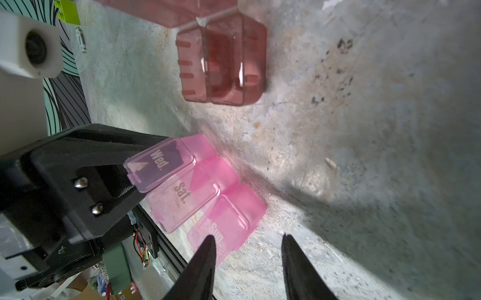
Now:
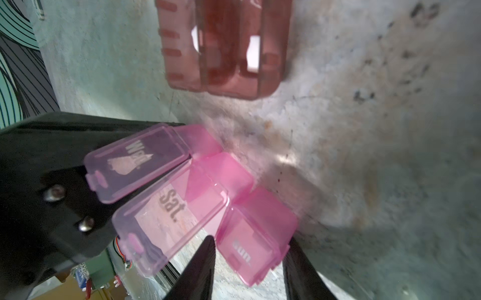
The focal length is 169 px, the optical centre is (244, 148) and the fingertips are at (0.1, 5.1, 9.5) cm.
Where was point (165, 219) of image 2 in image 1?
[178, 201]
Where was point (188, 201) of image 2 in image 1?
[192, 191]
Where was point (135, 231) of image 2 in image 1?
[158, 208]
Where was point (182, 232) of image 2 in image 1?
[187, 210]
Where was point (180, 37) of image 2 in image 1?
[193, 64]
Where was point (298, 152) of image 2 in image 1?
[279, 144]
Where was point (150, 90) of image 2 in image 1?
[169, 104]
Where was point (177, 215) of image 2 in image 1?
[185, 199]
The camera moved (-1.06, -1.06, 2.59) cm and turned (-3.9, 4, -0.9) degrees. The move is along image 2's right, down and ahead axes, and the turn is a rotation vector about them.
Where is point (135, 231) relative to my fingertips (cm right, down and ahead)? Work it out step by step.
In image 1: (158, 208)
Lens distortion: small
Without the rotation = (158, 208) rotated by (3.9, -4, 0.9) degrees = (144, 196)
Shift in y = 196 − 231 = -35 px
Pixels from centre = 196 − 148 = 48 px
Depth = (focal length × move down − pixels from centre × move ahead) ÷ shift = (169 × (-1.06) − 48 × 2.59) ÷ (-35) = (-179.14 − 124.32) ÷ (-35) = -303.46 ÷ (-35) = 8.7 cm
Right of the camera ≈ -5.6 cm
Down from the camera ≈ 4.0 cm
From the fingertips = (right, down, depth) − fingertips = (-5.6, 4.0, 8.7) − (0.1, 5.1, 9.5) = (-5.7, -1.1, -0.8) cm
Would the fingertips close on that exact spot? no
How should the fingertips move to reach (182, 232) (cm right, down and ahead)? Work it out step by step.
In image 1: (187, 210)
Lens distortion: small
Without the rotation = (187, 210) rotated by (3.9, -4, 0.9) degrees = (174, 198)
Shift in y = 198 − 232 = -34 px
Pixels from centre = 198 − 148 = 50 px
Depth = (focal length × move down − pixels from centre × move ahead) ÷ shift = (169 × (-1.06) − 50 × 2.59) ÷ (-34) = (-179.14 − 129.5) ÷ (-34) = -308.64 ÷ (-34) = 9.1 cm
Right of the camera ≈ -3.3 cm
Down from the camera ≈ 4.3 cm
From the fingertips = (right, down, depth) − fingertips = (-3.3, 4.3, 9.1) − (0.1, 5.1, 9.5) = (-3.4, -0.8, -0.4) cm
Would the fingertips close on that exact spot? maybe
